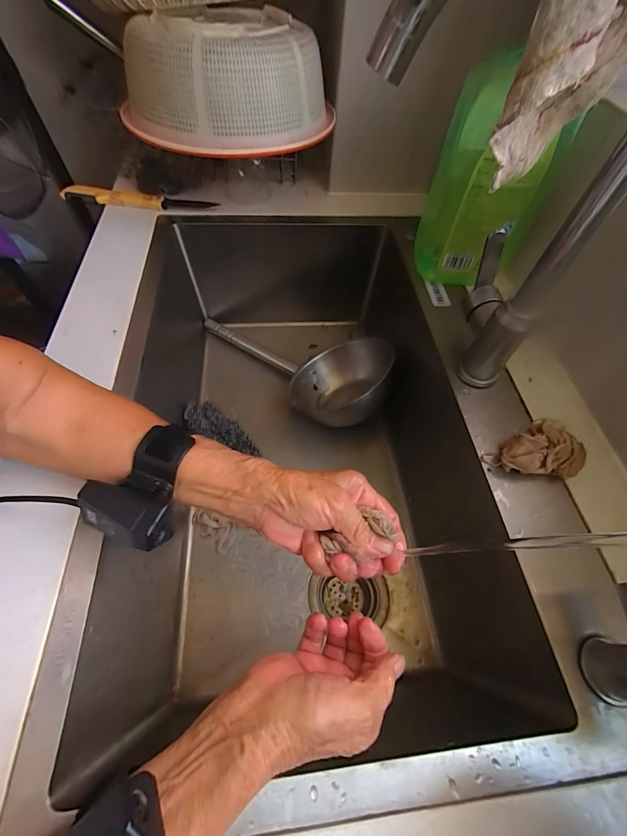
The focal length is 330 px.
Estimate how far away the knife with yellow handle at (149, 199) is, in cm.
52.8
